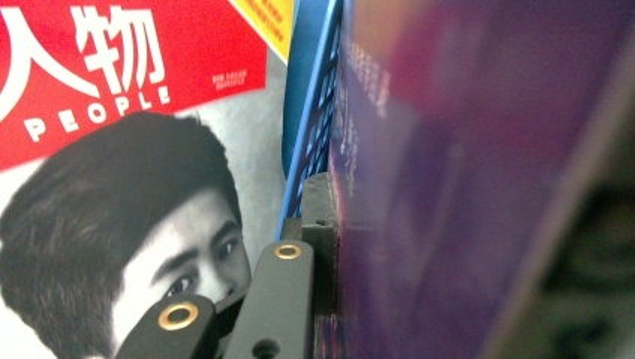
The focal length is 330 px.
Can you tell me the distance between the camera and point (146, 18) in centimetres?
12.4

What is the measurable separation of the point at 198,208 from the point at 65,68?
79mm

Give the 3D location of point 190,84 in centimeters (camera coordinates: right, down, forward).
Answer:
(-5.7, -4.3, 14.8)

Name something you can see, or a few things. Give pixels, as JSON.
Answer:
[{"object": "purple magazine", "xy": [463, 172]}]

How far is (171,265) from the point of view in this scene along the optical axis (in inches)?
5.81

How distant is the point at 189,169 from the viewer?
15.5cm

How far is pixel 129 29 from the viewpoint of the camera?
0.120 meters

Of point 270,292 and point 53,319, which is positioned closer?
point 270,292

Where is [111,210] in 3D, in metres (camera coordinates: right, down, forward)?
(-0.078, 0.012, 0.123)

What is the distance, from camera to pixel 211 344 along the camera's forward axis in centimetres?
6.4

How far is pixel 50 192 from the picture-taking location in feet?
0.346

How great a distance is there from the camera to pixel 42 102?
0.102 m

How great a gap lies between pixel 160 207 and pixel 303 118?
3.20 inches

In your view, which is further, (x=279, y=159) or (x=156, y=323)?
(x=279, y=159)

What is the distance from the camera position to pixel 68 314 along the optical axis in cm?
11.0

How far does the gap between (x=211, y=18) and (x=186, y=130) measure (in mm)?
52

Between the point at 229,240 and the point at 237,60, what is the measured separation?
0.096 meters

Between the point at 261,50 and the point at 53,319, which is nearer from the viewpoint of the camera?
the point at 53,319
